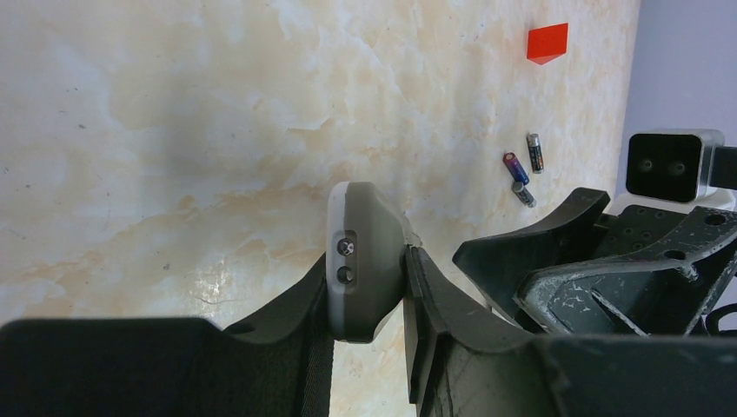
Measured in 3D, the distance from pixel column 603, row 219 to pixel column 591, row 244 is 0.7 inches.
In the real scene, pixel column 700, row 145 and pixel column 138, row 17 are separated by 11.0 inches, point to point.
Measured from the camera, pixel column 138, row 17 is 5.1 inches away.
